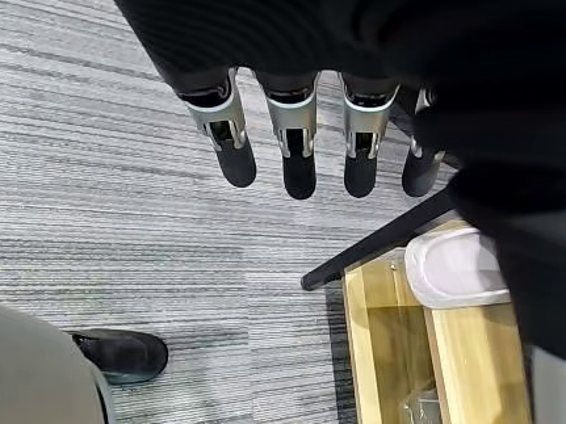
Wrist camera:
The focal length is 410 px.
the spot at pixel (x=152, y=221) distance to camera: 643 millimeters
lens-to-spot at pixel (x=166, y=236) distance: 641 millimeters
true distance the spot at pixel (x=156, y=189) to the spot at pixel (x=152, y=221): 53 millimeters
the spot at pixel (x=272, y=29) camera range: 84 millimeters
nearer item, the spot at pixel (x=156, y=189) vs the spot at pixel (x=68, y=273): the spot at pixel (x=68, y=273)
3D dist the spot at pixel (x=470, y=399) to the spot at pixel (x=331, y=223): 427 millimeters
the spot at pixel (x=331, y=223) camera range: 767 millimeters
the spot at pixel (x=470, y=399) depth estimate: 389 millimeters
